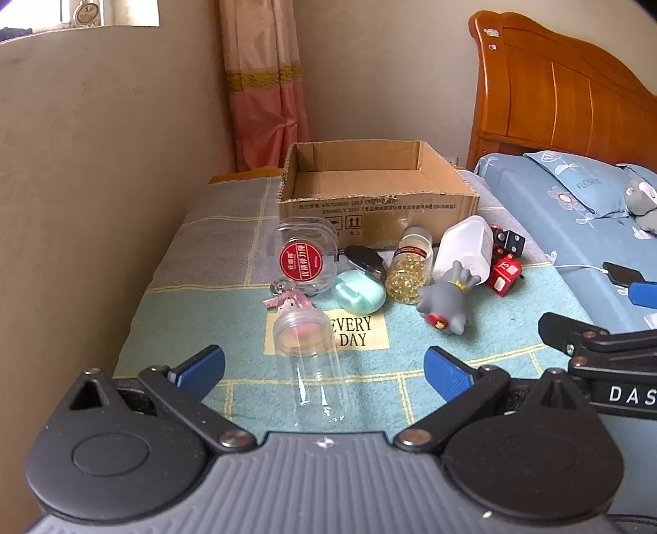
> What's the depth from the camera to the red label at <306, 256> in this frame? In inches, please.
12.0in
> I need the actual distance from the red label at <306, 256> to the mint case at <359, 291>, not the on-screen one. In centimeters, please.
6.4cm
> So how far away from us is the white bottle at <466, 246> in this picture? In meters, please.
0.299m
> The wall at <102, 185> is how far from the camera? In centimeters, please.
31.3cm
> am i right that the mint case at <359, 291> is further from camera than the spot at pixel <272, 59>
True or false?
false
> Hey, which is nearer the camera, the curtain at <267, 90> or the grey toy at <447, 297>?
the grey toy
